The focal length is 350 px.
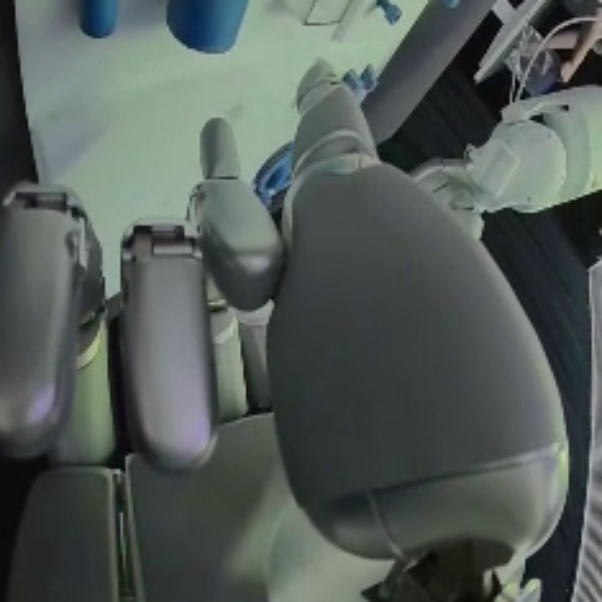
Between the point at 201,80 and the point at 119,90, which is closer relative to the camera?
the point at 119,90

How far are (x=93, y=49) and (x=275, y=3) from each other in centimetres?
10.8

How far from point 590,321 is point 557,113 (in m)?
2.637

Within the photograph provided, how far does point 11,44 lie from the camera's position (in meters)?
0.084

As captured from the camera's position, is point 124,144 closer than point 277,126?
Yes

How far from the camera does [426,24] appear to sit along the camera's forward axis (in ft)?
1.205

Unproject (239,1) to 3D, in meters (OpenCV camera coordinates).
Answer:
(-0.024, -0.091, 0.109)

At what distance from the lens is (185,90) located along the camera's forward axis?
176mm

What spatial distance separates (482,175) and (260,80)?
0.295 meters

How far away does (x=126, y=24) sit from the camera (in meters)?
0.113

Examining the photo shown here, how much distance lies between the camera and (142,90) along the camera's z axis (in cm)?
15.1

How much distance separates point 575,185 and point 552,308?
1.866 metres

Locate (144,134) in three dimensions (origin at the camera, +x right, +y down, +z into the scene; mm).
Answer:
(-93, -75, 178)

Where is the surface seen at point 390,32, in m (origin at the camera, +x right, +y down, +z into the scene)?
(0.093, -0.215, 0.295)

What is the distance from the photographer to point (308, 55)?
236 millimetres

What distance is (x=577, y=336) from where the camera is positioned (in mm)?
1907

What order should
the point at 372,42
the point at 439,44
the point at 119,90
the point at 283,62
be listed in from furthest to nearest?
the point at 439,44 > the point at 372,42 > the point at 283,62 > the point at 119,90

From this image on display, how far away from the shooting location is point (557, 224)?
2289 millimetres

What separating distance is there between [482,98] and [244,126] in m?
2.475

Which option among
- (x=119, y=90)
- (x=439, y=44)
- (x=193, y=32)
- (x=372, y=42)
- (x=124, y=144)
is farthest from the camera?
(x=439, y=44)

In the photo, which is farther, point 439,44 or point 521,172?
point 439,44

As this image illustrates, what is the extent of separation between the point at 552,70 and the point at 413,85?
1.575 metres

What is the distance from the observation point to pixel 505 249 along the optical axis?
1.641 meters
